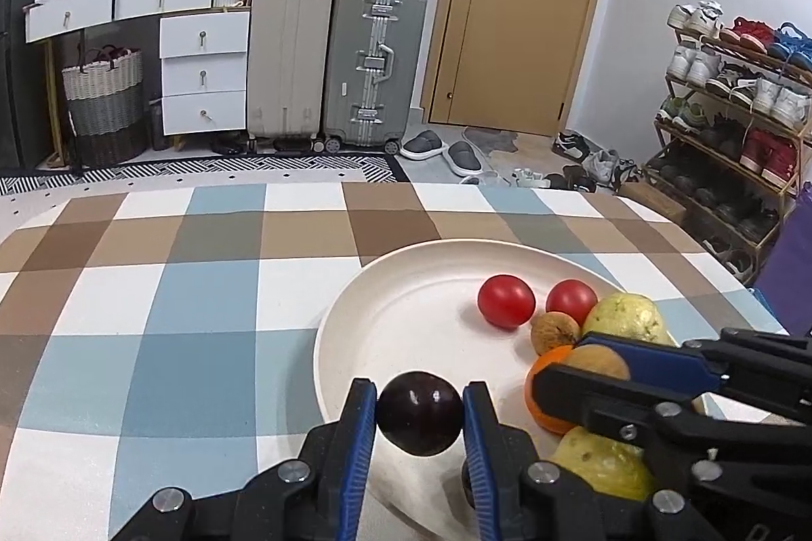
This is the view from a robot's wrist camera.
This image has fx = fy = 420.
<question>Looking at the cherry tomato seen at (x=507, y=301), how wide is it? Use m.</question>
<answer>The estimated width of the cherry tomato seen at (x=507, y=301) is 0.031 meters.</answer>
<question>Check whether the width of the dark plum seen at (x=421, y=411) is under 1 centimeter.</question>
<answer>No.</answer>
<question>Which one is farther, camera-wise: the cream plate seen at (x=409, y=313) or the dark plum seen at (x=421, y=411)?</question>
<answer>Between the cream plate seen at (x=409, y=313) and the dark plum seen at (x=421, y=411), the greater distance from the camera belongs to the cream plate.</answer>
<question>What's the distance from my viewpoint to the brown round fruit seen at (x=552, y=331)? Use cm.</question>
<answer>From the lens, the brown round fruit seen at (x=552, y=331) is about 20.4 centimeters away.</answer>
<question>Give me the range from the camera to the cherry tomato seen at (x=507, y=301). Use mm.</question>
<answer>Along the camera's viewing axis, the cherry tomato seen at (x=507, y=301) is 219 millimeters out.</answer>
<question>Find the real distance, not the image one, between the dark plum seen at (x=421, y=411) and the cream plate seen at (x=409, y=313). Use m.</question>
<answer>Taking depth into account, the dark plum seen at (x=421, y=411) and the cream plate seen at (x=409, y=313) are 0.115 meters apart.</answer>
